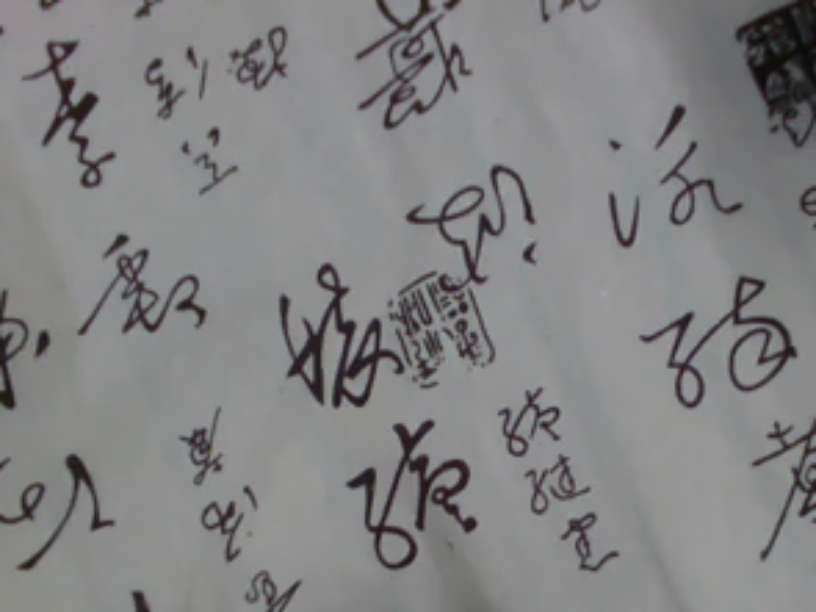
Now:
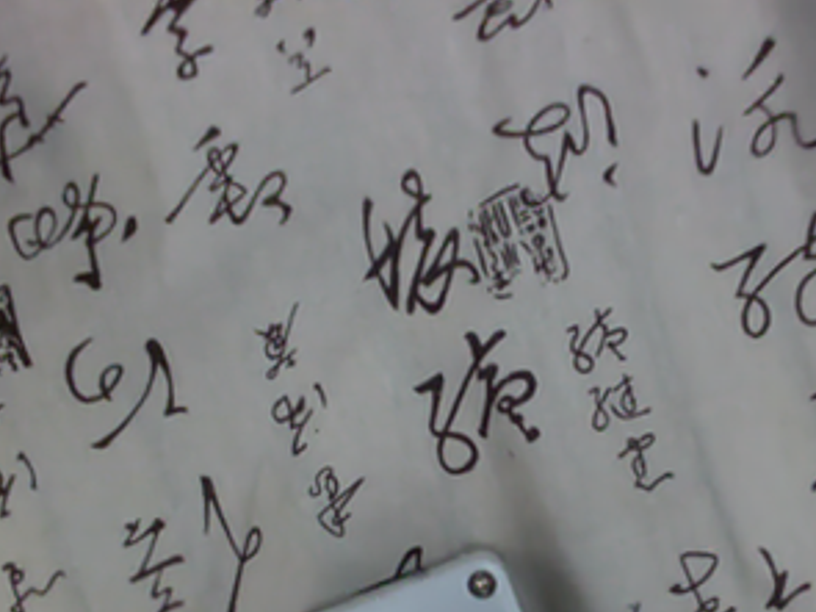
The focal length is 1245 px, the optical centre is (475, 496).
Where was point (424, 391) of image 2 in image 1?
[357, 486]
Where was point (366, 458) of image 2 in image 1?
[302, 559]
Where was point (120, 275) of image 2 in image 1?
[34, 391]
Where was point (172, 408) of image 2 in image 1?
[98, 523]
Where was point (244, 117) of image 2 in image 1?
[152, 222]
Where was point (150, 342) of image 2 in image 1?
[70, 457]
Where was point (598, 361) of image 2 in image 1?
[532, 443]
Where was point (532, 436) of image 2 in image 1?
[469, 525]
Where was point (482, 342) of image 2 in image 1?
[411, 432]
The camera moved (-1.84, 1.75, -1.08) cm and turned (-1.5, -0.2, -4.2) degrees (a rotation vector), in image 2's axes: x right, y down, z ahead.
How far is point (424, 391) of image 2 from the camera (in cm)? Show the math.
Same point in image 1: (357, 486)
Lens distortion: small
Without the rotation = (357, 486) rotated by (1.5, 0.2, 4.2) degrees = (364, 445)
Shift in x = 364 - 424 = -60 px
Pixels from centre = 364 - 475 = -111 px
Depth = (focal length * move right - pixels from centre * move ahead) / shift = (1245 * (-1.84) - (-111) * (-1.08)) / (-60) = (-2290.8 - 119.88) / (-60) = -2410.68 / (-60) = 40.2 cm
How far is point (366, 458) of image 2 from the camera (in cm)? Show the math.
Same point in image 1: (302, 559)
Lens distortion: small
Without the rotation = (302, 559) rotated by (1.5, 0.2, 4.2) degrees = (304, 514)
Shift in x = 304 - 366 = -62 px
Pixels from centre = 304 - 475 = -171 px
Depth = (focal length * move right - pixels from centre * move ahead) / shift = (1245 * (-1.84) - (-171) * (-1.08)) / (-62) = (-2290.8 - 184.68) / (-62) = -2475.48 / (-62) = 39.9 cm
